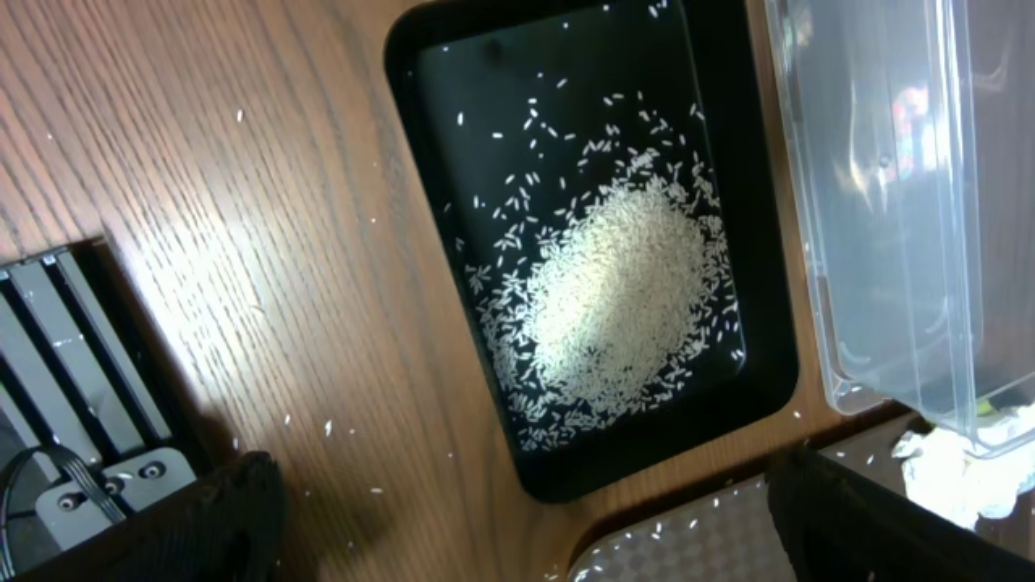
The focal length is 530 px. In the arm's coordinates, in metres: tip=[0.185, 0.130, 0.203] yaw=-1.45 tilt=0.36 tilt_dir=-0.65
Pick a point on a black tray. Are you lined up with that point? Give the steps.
Black tray: at (473, 49)
Going straight down, the gripper lands at: (423, 278)
Offset right in the image ≈ 0.028 m
Offset up in the image ≈ 0.124 m
Image right, in the arm's axes = (cos(yaw), sin(yaw)) = (cos(-1.45), sin(-1.45)) = (0.121, -0.993)
Image up, in the arm's axes = (-sin(yaw), cos(yaw)) = (0.993, 0.121)
Move = offset right × image right + offset up × image up = 0.028 × (0.121, -0.993) + 0.124 × (0.993, 0.121) = (0.127, -0.013) m
New position = tip + move = (0.185, 0.130) + (0.127, -0.013) = (0.312, 0.117) m
Distance to move = √(0.127² + (-0.013)²) = 0.128 m
Lined up (within 0.02 m)? 0.128 ≥ 0.02, so no
